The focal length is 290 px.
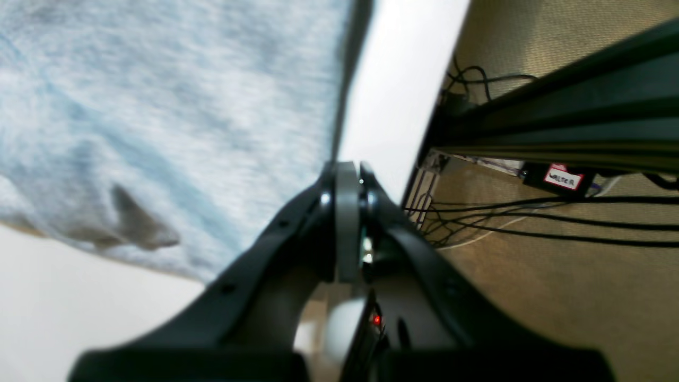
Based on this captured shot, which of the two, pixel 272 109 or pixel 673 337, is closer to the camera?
pixel 272 109

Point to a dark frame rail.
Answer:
(557, 122)

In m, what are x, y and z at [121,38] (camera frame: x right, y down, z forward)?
(-0.097, -0.068, 0.124)

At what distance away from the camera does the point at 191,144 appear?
136 millimetres

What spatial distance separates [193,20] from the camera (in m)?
0.120

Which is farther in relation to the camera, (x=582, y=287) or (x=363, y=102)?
(x=582, y=287)

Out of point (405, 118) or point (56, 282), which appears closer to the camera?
point (405, 118)

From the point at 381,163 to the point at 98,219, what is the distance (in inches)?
5.41

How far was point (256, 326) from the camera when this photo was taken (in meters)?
0.061

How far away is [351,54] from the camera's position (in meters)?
0.115

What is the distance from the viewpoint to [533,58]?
73.1 centimetres

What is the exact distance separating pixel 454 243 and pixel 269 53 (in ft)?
2.792

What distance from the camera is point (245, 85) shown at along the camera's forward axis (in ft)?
0.414

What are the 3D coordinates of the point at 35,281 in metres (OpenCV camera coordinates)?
(-0.183, 0.052, 0.167)

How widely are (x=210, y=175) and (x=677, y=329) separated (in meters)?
1.301

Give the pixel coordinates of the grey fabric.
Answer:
(159, 116)

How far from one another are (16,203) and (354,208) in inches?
7.04

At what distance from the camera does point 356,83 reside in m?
0.117

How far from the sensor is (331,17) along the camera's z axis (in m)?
0.112
